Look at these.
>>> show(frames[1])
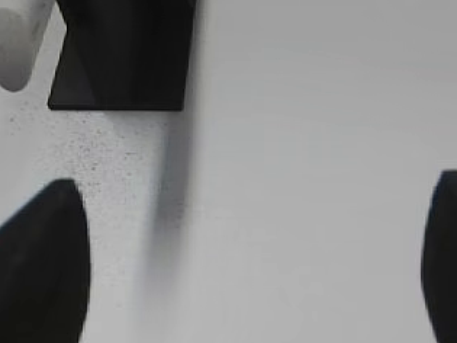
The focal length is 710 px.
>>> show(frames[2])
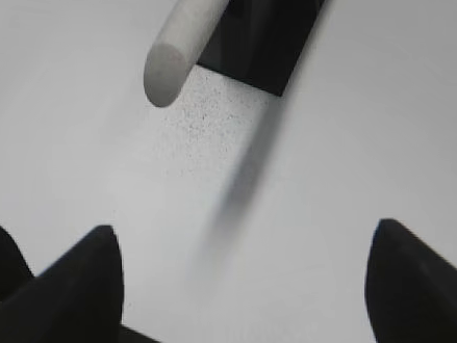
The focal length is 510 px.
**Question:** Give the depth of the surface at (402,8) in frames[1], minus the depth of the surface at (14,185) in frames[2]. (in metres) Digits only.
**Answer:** 0.090

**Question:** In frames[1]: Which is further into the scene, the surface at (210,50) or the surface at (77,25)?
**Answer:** surface at (210,50)

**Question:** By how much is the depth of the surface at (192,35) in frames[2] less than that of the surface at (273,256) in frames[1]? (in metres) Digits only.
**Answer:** 0.148

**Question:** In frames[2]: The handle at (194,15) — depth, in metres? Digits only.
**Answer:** 0.219

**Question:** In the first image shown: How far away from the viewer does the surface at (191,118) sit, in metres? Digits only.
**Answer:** 0.411

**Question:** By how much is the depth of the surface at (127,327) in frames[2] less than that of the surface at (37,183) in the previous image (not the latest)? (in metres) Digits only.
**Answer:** 0.080

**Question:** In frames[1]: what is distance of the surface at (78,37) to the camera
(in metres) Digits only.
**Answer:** 0.365

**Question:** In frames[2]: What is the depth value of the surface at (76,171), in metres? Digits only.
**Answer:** 0.350

